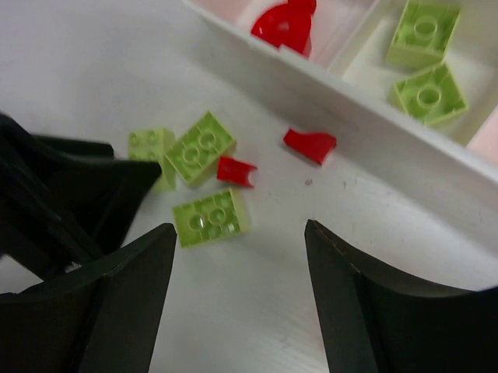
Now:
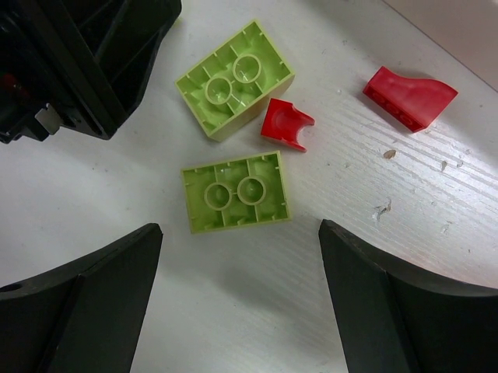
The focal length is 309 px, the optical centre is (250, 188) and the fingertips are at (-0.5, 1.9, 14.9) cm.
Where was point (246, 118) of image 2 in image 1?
[212, 170]
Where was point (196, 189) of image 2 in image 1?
[182, 219]
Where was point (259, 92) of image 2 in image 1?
[217, 153]
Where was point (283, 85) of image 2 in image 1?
[232, 146]
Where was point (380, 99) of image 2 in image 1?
[294, 148]
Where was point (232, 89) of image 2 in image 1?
[199, 153]
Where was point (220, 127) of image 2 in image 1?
[195, 177]
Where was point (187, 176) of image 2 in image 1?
[176, 211]
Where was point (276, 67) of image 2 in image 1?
[226, 137]
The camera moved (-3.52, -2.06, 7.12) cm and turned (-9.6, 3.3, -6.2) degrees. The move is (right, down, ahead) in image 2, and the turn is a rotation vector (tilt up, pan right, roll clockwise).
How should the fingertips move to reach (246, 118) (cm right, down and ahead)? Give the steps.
Match in image 1: (212, 170)
Lens distortion: small
Without the rotation = (212, 170) rotated by (9.6, -3.3, 6.2) degrees = (198, 112)
Parallax in x = 198 - 246 = -48 px
Pixels from centre = 198 - 250 = -52 px
Depth = (focal length * move right - pixels from centre * move ahead) / parallax = (309 * (-3.52) - (-52) * 7.12) / (-48) = (-1087.68 - (-370.24)) / (-48) = -717.44 / (-48) = 14.9 cm
Right of the camera = (x - centre x) * depth / focal length = (246 - 250) * 14.9 / 309 = -0.2 cm
Down from the camera = (y - centre y) * depth / focal length = (118 - 188) * 14.9 / 309 = -3.4 cm
Offset = (right, down, depth) - fingertips = (-0.2, -3.4, 14.9) - (-0.5, 1.9, 14.9) = (0.3, -5.3, 0.0) cm
If I closed now, would that point be between the fingertips? no
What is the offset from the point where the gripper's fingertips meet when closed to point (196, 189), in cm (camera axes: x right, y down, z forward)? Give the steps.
Match in image 1: (182, 219)
Lens distortion: small
Without the rotation = (182, 219) rotated by (9.6, -3.3, 6.2) degrees = (163, 159)
Parallax in x = 163 - 196 = -33 px
Pixels from centre = 163 - 250 = -87 px
Depth = (focal length * move right - pixels from centre * move ahead) / parallax = (309 * (-3.52) - (-87) * 7.12) / (-33) = (-1087.68 - (-619.44)) / (-33) = -468.24 / (-33) = 14.2 cm
Right of the camera = (x - centre x) * depth / focal length = (196 - 250) * 14.2 / 309 = -2.5 cm
Down from the camera = (y - centre y) * depth / focal length = (189 - 188) * 14.2 / 309 = 0.0 cm
Offset = (right, down, depth) - fingertips = (-2.5, 0.0, 14.2) - (-0.5, 1.9, 14.9) = (-2.0, -1.9, -0.7) cm
If I closed now, would that point be between the fingertips? maybe
